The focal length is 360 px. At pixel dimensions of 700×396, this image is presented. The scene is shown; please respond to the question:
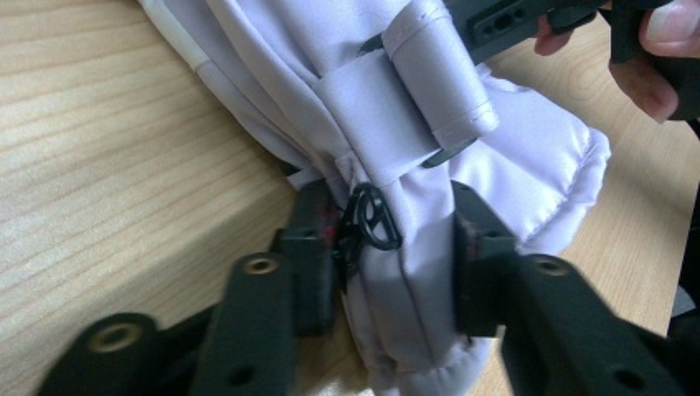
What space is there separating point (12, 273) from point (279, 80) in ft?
0.24

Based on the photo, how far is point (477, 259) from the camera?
0.246 ft

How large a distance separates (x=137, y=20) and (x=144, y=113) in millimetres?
36

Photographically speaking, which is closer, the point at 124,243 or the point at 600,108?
the point at 124,243

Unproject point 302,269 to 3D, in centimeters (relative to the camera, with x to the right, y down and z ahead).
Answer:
(-1.0, 1.5, 7.3)

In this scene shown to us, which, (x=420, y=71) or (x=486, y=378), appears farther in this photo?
(x=486, y=378)

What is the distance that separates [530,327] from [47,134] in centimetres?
12.2

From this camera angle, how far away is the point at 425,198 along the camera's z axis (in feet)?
0.30

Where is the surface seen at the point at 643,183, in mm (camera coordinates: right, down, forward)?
(198, -10, 241)

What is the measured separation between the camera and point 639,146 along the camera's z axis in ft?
0.86

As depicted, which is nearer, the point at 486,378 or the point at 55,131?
the point at 55,131

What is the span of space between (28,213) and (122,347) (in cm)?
5.5

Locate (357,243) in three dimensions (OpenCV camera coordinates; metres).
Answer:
(0.002, 0.011, 0.089)

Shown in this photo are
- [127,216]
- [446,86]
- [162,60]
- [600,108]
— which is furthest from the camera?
[600,108]

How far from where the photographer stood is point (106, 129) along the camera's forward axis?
101 millimetres

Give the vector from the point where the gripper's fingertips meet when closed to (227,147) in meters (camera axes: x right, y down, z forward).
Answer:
(-0.049, -0.024, 0.002)

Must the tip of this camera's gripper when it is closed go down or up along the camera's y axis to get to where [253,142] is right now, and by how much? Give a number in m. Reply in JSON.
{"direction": "up", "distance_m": 0.025}

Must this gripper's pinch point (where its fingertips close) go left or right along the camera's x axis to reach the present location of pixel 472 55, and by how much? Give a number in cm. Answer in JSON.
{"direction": "right", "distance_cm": 3.2}

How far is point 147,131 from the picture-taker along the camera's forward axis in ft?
0.35

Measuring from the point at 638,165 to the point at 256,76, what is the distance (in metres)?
0.28

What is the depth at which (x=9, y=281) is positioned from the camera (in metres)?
0.08

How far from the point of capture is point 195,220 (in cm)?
10.2

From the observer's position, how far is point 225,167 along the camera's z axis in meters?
0.11

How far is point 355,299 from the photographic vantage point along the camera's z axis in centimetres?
9.1

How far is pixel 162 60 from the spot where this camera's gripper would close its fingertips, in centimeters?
8.8

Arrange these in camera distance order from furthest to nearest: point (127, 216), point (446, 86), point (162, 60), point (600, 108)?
point (600, 108)
point (162, 60)
point (127, 216)
point (446, 86)

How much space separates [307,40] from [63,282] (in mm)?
81
